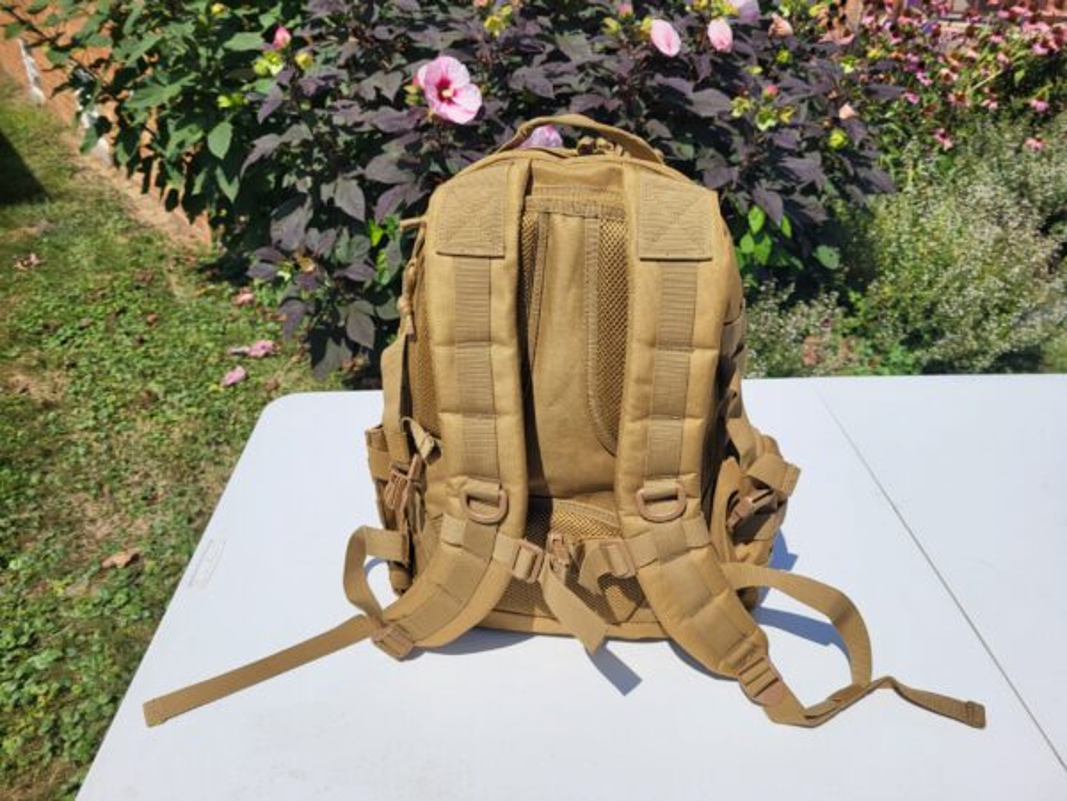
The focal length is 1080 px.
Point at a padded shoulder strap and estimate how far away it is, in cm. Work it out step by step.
Location: (680, 460)
Opposite edges: (637, 177), (781, 721)
Apparent size = sqrt((781 - 637)**2 + (721 - 177)**2) = 563 px
True size ~ 48.6 cm
Depth = focal length * true size / apparent size = 1080 * 48.6 / 563 = 93.2 cm
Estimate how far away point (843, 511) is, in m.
1.153
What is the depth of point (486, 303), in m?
0.909
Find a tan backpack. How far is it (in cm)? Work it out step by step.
Location: (578, 435)
Opposite edges: (514, 136), (621, 634)
Apparent size = sqrt((621 - 514)**2 + (634 - 136)**2) = 509 px
True size ~ 44.7 cm
Depth = focal length * true size / apparent size = 1080 * 44.7 / 509 = 94.8 cm
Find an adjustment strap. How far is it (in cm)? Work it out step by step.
Location: (304, 648)
Opposite edges: (148, 723), (376, 598)
Apparent size = sqrt((376 - 148)**2 + (723 - 598)**2) = 260 px
True size ~ 23.6 cm
Depth = focal length * true size / apparent size = 1080 * 23.6 / 260 = 98.0 cm
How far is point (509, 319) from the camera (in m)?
0.909
